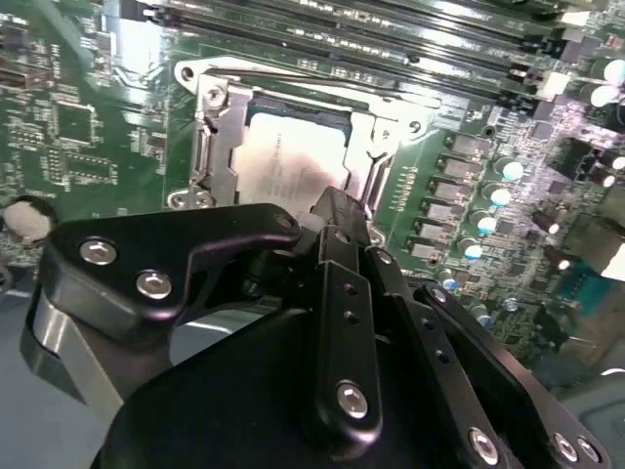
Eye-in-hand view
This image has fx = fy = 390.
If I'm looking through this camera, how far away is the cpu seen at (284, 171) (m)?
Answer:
Approx. 0.165 m.
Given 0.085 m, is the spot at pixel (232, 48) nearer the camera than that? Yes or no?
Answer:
No.
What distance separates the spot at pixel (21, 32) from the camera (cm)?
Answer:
Approx. 14.7 cm.
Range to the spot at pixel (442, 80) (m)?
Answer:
Approx. 0.154 m.
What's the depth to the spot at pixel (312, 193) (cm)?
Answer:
Approx. 17.0 cm.
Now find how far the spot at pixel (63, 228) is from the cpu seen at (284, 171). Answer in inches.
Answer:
Approx. 4.0 in.
